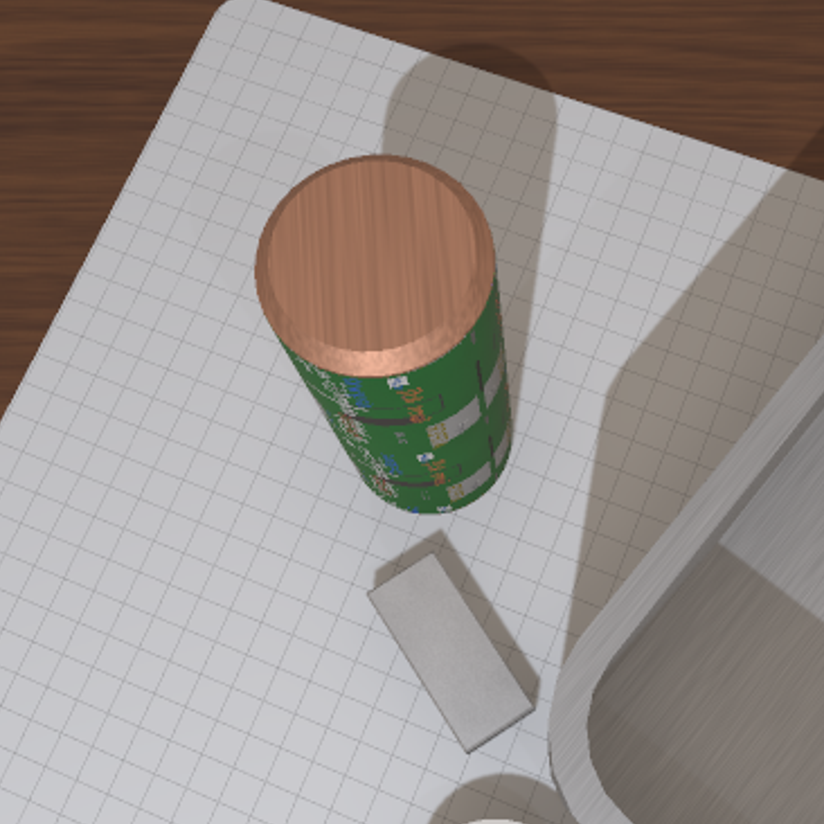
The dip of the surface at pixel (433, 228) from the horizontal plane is 0 degrees.
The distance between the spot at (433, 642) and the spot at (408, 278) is 14 centimeters.
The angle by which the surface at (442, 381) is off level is 90 degrees.
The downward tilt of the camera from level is 70 degrees.
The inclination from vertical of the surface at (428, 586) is 90 degrees.
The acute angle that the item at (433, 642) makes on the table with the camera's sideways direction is 58 degrees.
